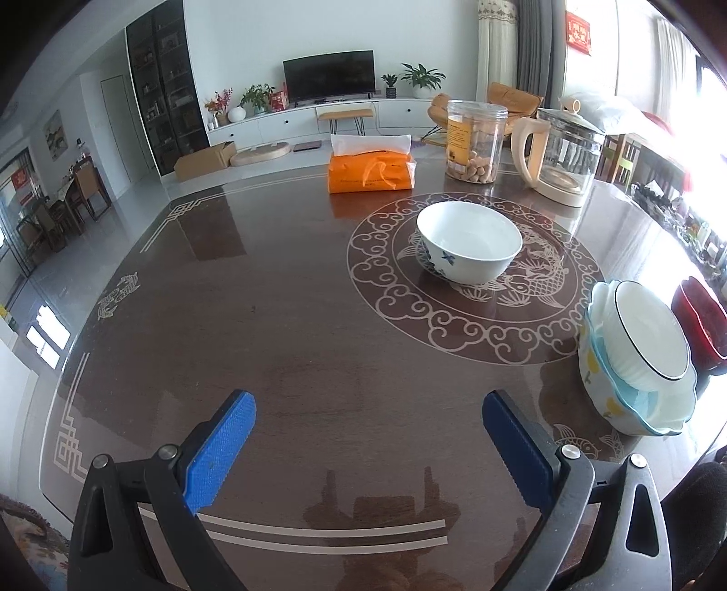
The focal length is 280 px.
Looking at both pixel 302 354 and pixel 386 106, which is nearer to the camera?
pixel 302 354

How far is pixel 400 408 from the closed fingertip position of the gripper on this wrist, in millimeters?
92

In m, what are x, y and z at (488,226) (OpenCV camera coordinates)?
(0.140, -0.100, 0.294)

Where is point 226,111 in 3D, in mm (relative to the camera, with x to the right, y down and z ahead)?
(-1488, -2114, 2085)

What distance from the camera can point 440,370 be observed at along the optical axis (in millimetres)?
229

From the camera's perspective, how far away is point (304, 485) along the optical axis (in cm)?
17.2

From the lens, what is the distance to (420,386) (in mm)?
221

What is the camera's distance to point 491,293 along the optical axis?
0.28 m

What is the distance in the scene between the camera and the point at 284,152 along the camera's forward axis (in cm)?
219.4

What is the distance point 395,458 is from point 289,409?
0.09 metres

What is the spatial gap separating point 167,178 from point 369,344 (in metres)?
3.45

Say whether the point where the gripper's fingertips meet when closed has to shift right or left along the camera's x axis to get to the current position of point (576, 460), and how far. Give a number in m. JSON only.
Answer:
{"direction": "right", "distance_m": 0.064}

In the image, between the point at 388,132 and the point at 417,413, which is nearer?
the point at 417,413

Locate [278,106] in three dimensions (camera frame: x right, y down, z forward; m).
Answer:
(-0.874, -2.025, 2.093)

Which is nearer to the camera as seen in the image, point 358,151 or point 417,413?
point 417,413

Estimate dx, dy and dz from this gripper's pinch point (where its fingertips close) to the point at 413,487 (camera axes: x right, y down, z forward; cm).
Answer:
(3.2, 8.9, 3.8)

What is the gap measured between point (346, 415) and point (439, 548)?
12.7 cm

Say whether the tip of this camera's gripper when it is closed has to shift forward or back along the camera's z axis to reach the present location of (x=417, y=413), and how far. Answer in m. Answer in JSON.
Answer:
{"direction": "forward", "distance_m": 0.075}

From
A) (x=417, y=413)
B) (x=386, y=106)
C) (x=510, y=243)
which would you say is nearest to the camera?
(x=417, y=413)

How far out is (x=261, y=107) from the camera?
2106 millimetres

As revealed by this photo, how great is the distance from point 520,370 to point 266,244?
1.137 feet

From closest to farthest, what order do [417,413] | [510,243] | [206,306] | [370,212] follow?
[417,413] → [510,243] → [206,306] → [370,212]

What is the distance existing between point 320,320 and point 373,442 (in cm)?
12.9

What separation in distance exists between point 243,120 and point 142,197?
149.3 cm

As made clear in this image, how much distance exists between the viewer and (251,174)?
6.569ft

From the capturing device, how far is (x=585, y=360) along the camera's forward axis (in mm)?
187

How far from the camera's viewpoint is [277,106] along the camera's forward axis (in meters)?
2.09
